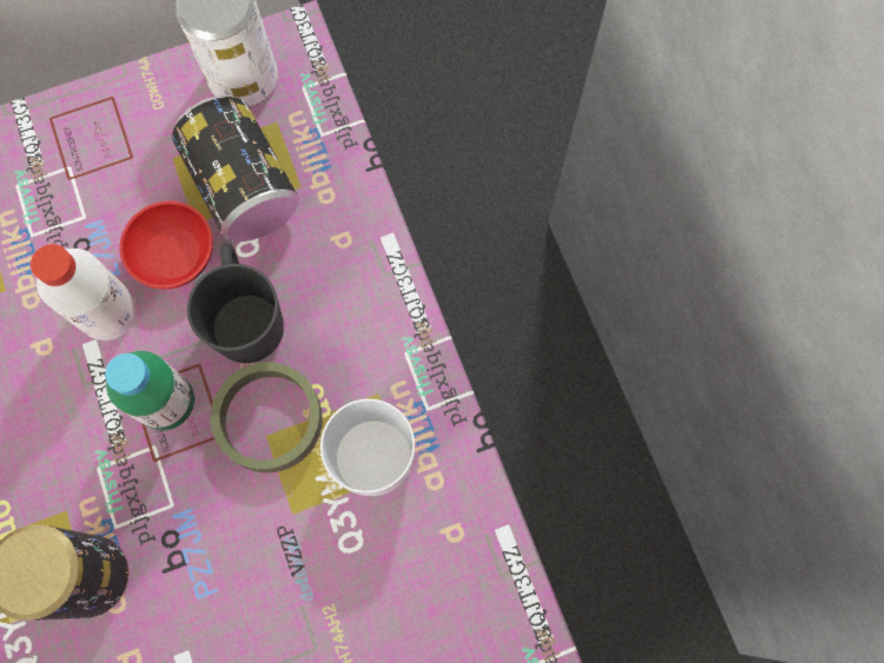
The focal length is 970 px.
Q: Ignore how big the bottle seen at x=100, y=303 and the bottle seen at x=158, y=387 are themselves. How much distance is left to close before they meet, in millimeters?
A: 47
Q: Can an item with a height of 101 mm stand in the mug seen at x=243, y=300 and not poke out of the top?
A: No.
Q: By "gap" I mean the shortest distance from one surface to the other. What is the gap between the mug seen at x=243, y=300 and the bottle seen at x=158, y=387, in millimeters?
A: 32
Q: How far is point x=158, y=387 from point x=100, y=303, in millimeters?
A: 91
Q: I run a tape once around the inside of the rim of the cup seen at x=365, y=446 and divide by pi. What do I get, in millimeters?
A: 71
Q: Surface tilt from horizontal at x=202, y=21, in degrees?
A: 0
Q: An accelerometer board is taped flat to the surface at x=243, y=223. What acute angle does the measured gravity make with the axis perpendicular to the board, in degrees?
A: 90
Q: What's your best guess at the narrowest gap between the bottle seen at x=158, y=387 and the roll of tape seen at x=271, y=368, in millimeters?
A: 22
